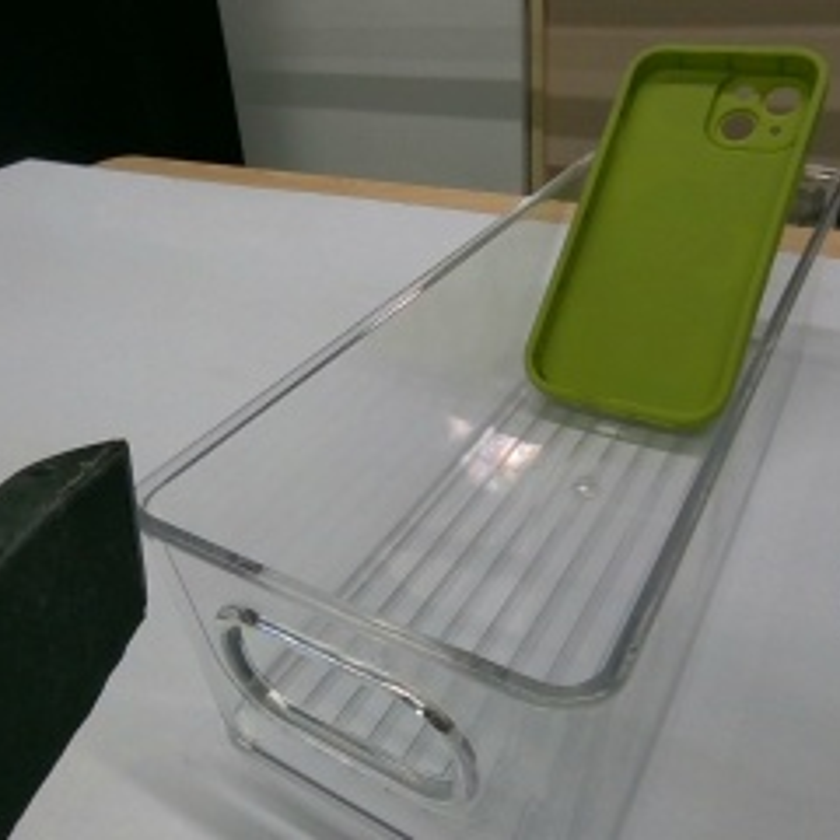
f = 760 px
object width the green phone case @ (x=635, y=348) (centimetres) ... 7.6
